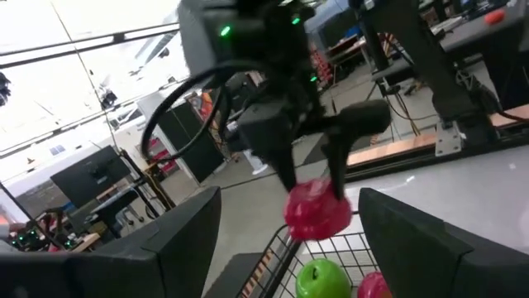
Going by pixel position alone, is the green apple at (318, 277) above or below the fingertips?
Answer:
In the camera image, the green apple at (318, 277) is below the fingertips.
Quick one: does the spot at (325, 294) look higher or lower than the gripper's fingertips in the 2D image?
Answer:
In the 2D image, the spot at (325, 294) appears lower than the gripper's fingertips.
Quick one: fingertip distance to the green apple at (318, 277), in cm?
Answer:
It measures 33.5 centimetres.
